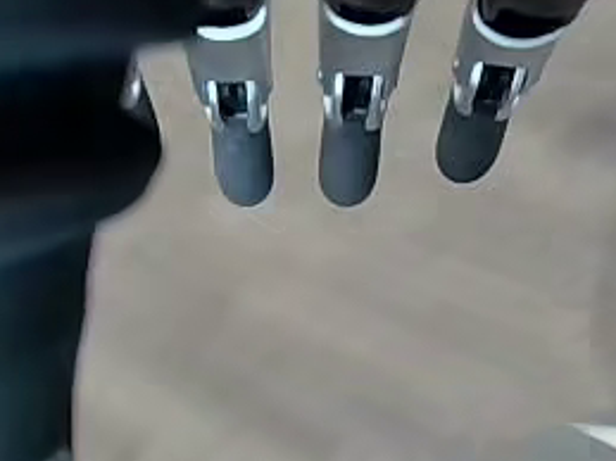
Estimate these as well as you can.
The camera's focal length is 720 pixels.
pixel column 239, row 253 camera range: 29 in
measured depth of pixel column 367, row 360: 25 in
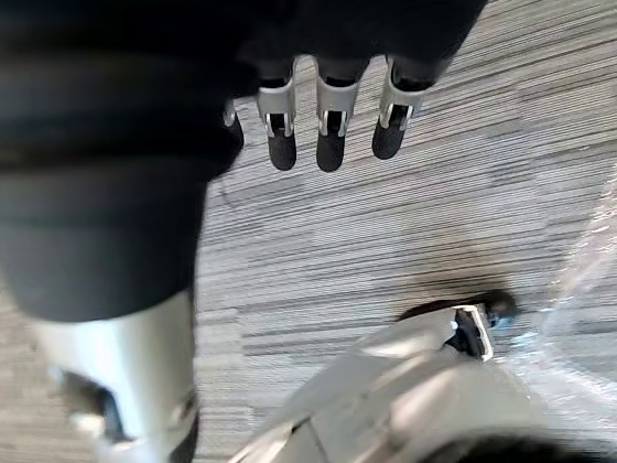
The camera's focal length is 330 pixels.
pixel column 519, row 9 camera range: 21 in
measured depth of pixel column 404, row 297: 22 in
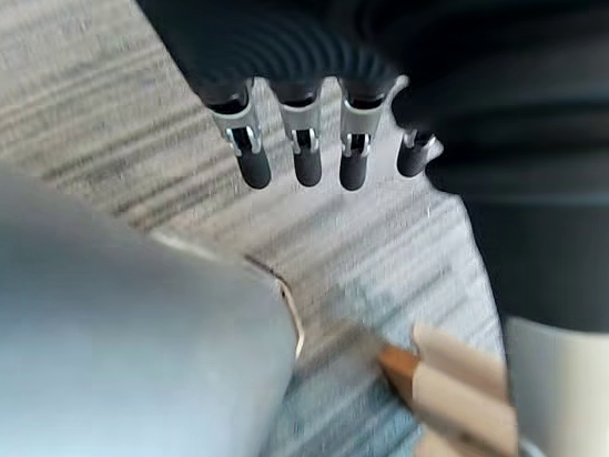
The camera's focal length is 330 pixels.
pixel column 491, row 273 camera range: 3 in
measured depth of pixel column 79, row 391: 5 in
